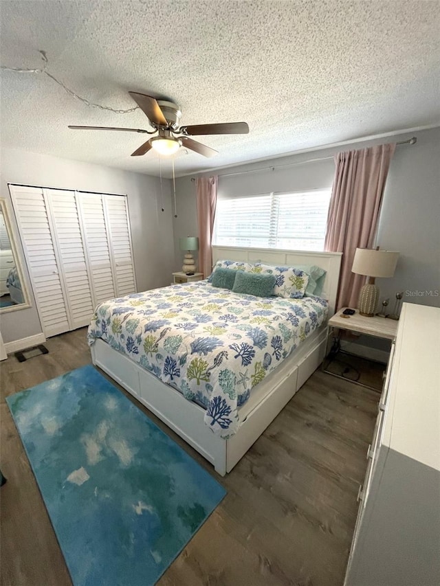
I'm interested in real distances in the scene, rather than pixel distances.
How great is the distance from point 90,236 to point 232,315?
9.00 ft

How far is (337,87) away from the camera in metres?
1.54

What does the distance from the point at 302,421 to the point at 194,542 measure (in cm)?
111

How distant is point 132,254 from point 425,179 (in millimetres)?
4033

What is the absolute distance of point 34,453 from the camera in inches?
64.7

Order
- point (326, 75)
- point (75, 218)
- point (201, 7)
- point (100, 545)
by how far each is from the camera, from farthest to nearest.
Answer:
point (75, 218) → point (326, 75) → point (100, 545) → point (201, 7)

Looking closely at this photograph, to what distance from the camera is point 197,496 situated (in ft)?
4.54

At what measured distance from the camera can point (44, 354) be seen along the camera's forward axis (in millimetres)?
2918

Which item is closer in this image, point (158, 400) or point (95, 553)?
point (95, 553)

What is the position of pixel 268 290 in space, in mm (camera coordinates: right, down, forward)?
(559, -24, 2637)

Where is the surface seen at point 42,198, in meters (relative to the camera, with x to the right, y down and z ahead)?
(-2.34, -1.25, 3.02)

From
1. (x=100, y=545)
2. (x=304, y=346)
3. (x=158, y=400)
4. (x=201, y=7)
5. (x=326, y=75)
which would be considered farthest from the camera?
(x=304, y=346)

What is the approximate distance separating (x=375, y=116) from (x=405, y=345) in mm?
1930

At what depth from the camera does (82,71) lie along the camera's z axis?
1375 mm

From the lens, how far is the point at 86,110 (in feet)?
6.00

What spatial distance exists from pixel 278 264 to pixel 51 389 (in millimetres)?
2956

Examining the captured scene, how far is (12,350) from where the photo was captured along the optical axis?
9.74 ft

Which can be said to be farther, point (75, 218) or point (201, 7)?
point (75, 218)

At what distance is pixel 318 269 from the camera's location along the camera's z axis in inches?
109

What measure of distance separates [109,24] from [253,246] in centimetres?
264

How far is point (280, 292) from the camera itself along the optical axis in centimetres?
264

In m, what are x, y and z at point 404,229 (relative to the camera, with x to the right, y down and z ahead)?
(1.90, -0.66, 2.35)

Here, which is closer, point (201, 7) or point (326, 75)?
point (201, 7)
